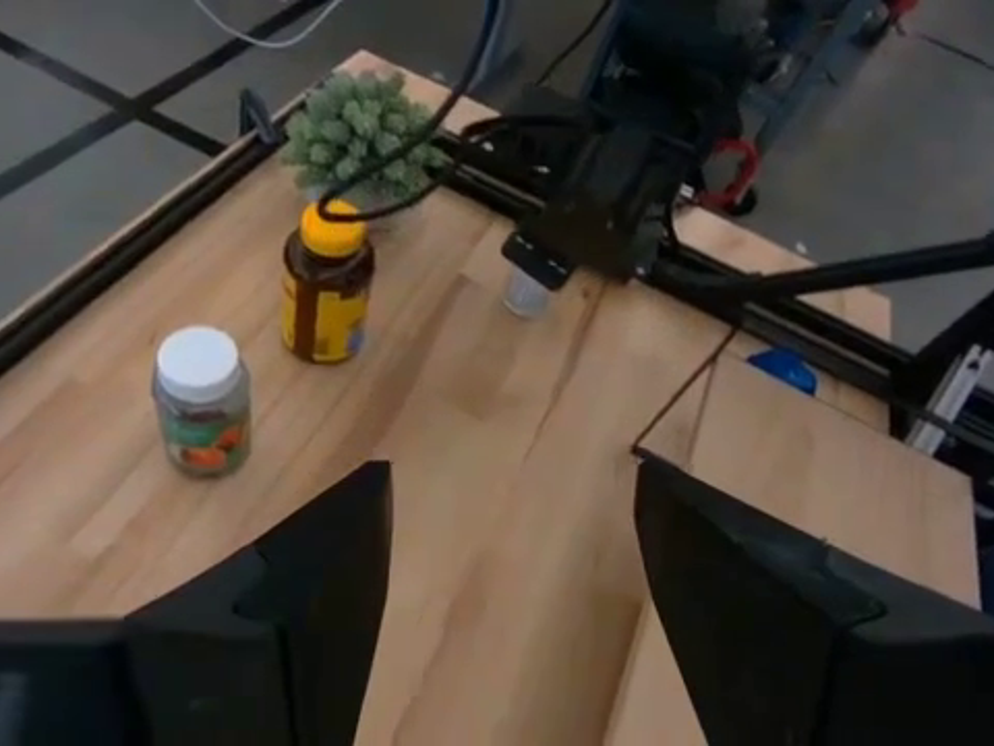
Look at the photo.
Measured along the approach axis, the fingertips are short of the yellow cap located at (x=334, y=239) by 405mm.
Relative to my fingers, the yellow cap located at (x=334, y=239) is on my left.
